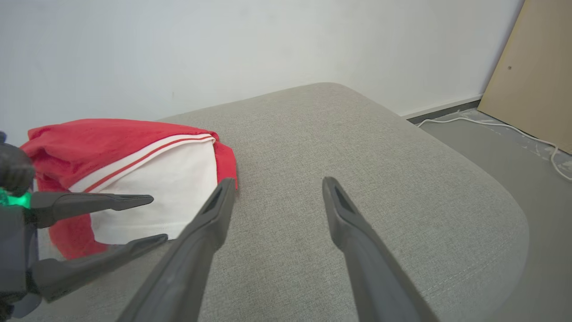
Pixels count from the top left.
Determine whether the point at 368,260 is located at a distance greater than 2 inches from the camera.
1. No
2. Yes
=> 2
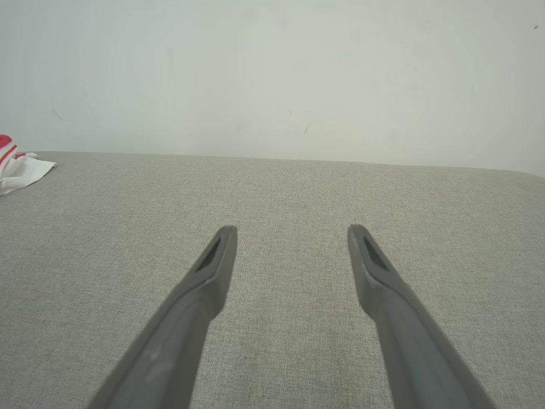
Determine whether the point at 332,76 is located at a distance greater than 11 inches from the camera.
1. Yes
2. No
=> 1
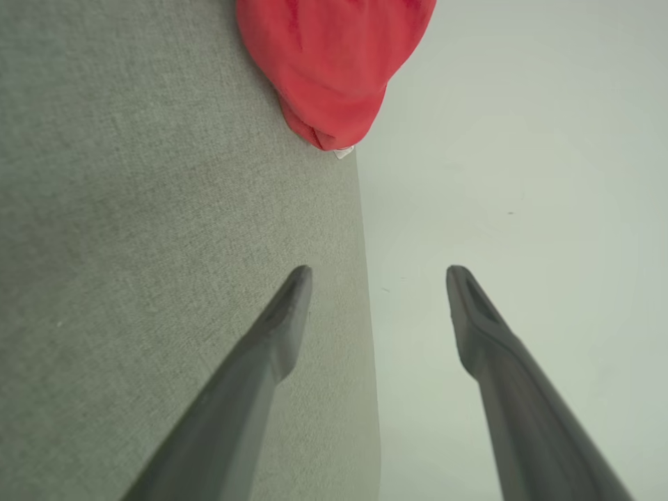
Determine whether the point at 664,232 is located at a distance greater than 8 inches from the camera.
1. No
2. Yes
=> 2
